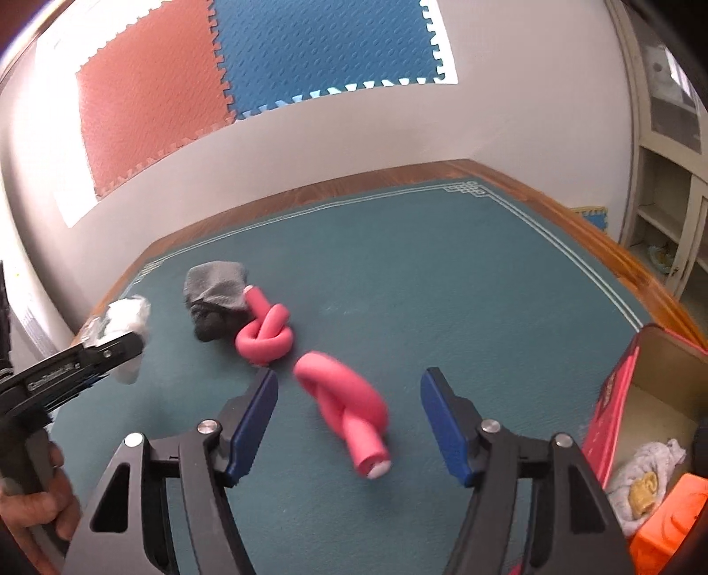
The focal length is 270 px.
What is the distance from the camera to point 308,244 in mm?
363

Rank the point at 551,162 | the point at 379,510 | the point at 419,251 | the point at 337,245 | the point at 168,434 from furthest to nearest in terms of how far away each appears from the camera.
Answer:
the point at 551,162 > the point at 337,245 > the point at 419,251 > the point at 168,434 > the point at 379,510

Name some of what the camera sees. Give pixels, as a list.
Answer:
- orange block [672,516]
- pale cloth [641,469]

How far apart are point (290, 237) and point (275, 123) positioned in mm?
396

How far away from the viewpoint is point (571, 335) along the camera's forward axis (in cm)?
16.1

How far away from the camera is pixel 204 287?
23.9 cm

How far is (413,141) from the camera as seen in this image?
0.604 m

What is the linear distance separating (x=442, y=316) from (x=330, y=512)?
166mm

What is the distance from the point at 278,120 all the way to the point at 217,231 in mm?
317

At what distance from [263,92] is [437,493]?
31.37 inches

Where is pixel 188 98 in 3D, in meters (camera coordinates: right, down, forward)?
(-0.432, -0.547, 0.481)

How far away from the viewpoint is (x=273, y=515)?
0.116 metres

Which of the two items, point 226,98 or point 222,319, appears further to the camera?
point 226,98

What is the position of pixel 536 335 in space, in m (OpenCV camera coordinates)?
(0.145, 0.026, 0.172)

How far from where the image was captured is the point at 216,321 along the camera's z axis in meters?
0.208

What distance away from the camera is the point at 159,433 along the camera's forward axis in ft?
0.550

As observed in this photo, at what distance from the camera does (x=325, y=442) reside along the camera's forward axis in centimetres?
15.0

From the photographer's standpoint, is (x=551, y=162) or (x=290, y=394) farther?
(x=551, y=162)
